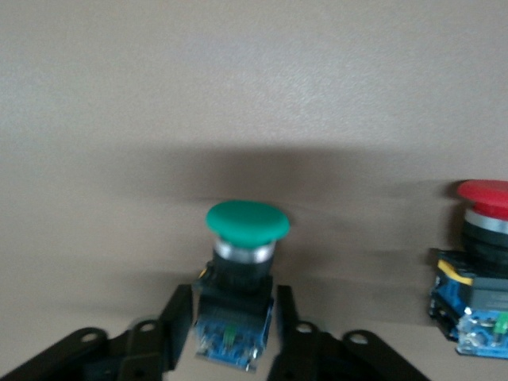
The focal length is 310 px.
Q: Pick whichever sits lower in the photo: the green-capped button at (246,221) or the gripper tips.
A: the gripper tips
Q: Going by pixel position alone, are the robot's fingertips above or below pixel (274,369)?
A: above
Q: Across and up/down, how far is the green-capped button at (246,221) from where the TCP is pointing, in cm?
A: right 0.6 cm, up 4.9 cm
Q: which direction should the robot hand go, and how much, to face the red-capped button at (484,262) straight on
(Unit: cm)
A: right 11.5 cm, up 3.0 cm
